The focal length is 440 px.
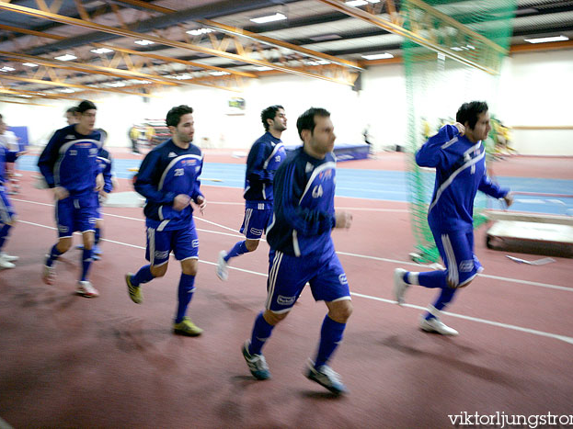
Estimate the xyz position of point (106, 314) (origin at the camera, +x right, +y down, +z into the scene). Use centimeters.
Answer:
(-194, 108, 474)

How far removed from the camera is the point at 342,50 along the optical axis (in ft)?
86.0

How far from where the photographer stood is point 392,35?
863 inches

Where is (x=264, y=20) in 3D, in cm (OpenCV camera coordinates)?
(-95, -845, 1908)

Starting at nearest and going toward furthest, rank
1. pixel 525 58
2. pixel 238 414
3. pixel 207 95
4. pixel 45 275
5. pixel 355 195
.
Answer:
1. pixel 238 414
2. pixel 45 275
3. pixel 355 195
4. pixel 525 58
5. pixel 207 95

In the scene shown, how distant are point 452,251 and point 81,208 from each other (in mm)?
4109

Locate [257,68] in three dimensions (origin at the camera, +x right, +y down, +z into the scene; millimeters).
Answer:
(-2203, -11005, 32977)

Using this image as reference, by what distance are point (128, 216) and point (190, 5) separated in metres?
9.77

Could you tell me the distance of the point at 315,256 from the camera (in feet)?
9.65

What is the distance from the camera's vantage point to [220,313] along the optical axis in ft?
15.5

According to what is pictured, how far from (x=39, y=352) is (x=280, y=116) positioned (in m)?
3.26

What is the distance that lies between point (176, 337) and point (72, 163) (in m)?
2.41

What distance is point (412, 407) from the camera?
299cm

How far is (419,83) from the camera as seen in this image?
6.38 m

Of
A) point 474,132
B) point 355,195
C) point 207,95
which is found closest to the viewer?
point 474,132

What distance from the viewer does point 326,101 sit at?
3146 centimetres

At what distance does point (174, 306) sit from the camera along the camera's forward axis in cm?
499

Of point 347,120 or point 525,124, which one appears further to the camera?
point 347,120

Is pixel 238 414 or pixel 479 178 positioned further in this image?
pixel 479 178

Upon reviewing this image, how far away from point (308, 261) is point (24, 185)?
56.2 ft

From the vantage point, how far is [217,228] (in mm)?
9024

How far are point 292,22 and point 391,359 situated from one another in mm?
19006

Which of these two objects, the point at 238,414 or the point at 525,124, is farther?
the point at 525,124
